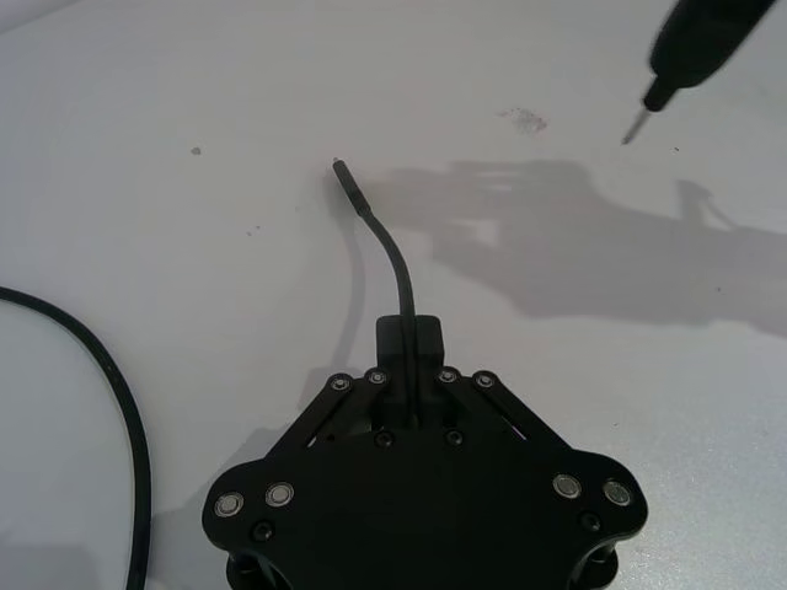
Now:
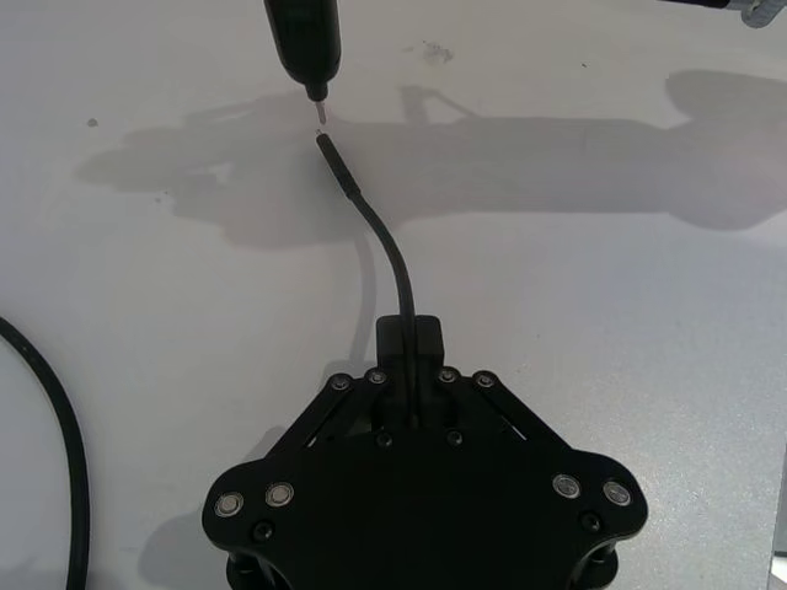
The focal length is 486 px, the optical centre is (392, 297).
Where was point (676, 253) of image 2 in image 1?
[767, 354]
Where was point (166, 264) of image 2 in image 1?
[251, 303]
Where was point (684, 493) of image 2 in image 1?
out of view
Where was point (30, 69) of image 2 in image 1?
[149, 101]
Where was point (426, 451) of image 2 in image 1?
on the gripper
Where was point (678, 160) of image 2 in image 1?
[772, 254]
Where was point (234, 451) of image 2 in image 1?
hidden
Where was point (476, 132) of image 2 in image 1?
[564, 203]
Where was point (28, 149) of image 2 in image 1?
[139, 176]
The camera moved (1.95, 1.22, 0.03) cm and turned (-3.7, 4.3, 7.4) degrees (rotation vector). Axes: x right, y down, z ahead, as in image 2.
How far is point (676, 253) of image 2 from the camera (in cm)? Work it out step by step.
Match in image 1: (767, 354)
Lens distortion: small
Without the rotation = (767, 354) rotated by (3.7, -4.3, -7.4) degrees = (713, 277)
Disparity in x = 713 - 676 = 37 px
Pixels from centre = 713 - 392 = 321 px
Depth = (focal length * move right - pixels from centre * move ahead) / disparity = (486 * 1.95 - 321 * 0.03) / 37 = (947.7 - 9.63) / 37 = 938.07 / 37 = 25.4 cm
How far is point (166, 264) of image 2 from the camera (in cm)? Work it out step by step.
Match in image 1: (251, 303)
Lens distortion: small
Without the rotation = (251, 303) rotated by (3.7, -4.3, -7.4) degrees = (211, 292)
Disparity in x = 211 - 166 = 45 px
Pixels from centre = 211 - 392 = -181 px
Depth = (focal length * move right - pixels from centre * move ahead) / disparity = (486 * 1.95 - (-181) * 0.03) / 45 = (947.7 - (-5.43)) / 45 = 953.13 / 45 = 21.2 cm
